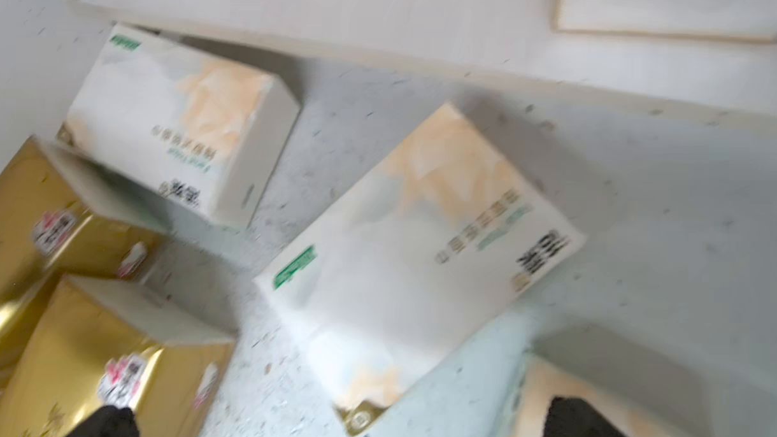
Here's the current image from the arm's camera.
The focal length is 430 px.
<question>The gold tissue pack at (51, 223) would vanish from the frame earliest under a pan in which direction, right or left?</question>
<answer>right</answer>
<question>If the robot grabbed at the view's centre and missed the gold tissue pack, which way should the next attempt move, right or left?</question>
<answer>left</answer>
